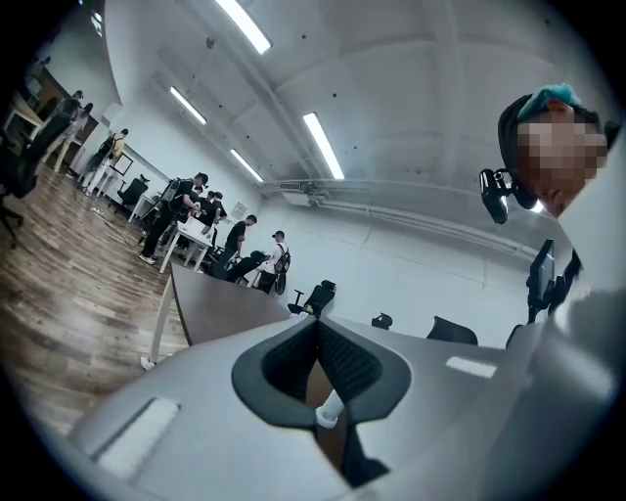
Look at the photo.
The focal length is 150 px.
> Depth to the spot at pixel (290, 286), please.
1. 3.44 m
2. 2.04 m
1.
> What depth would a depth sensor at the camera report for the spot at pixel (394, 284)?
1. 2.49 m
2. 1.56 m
1.
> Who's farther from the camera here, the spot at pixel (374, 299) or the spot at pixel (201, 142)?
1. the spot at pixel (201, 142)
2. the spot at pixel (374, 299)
1.
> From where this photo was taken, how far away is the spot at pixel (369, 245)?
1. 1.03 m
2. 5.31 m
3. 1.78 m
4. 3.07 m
4.
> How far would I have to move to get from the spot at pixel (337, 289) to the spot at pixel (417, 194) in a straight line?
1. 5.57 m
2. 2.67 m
2.
